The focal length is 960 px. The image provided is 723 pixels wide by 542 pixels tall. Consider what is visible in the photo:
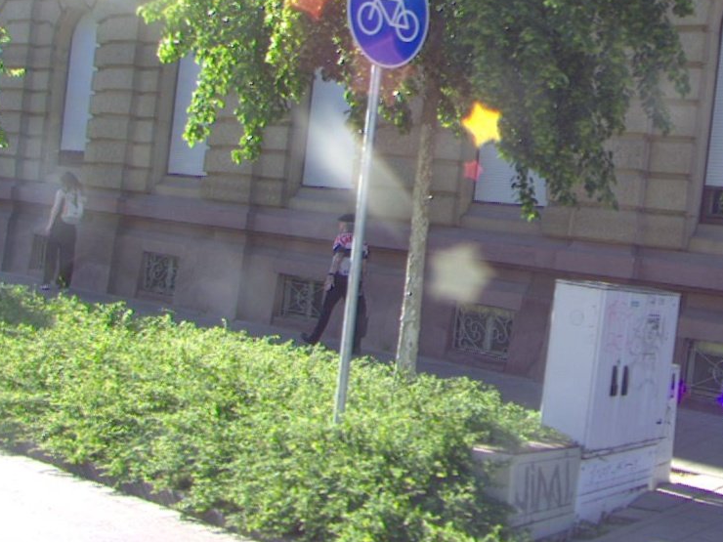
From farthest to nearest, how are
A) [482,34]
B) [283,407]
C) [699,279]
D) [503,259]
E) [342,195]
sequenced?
1. [342,195]
2. [503,259]
3. [699,279]
4. [283,407]
5. [482,34]

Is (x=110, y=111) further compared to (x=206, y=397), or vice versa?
(x=110, y=111)

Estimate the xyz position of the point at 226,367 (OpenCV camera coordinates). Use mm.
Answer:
(-943, 679, 7374)

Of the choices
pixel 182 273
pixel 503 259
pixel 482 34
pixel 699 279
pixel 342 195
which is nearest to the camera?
pixel 482 34

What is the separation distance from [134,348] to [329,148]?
7.56 metres

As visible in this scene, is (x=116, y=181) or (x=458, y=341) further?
(x=116, y=181)

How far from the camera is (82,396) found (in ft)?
23.7

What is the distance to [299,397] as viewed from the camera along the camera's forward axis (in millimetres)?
6951

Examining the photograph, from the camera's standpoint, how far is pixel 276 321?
15.0 meters

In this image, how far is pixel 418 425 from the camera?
6.19 m

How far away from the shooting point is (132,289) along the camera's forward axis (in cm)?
1740

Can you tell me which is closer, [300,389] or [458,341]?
[300,389]

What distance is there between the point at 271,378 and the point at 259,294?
7.80 m

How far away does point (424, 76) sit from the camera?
8.80 m

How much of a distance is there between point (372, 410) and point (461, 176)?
259 inches

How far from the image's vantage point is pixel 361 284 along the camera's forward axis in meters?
12.6

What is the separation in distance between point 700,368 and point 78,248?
37.3 feet

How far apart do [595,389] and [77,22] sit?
53.0 feet

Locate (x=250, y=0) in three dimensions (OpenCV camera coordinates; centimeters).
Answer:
(-75, -184, 718)

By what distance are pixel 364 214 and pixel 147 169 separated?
520 cm

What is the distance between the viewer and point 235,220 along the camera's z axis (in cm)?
1546

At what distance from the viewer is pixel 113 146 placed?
1793cm

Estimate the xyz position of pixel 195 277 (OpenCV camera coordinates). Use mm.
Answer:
(-2503, 111, 16030)
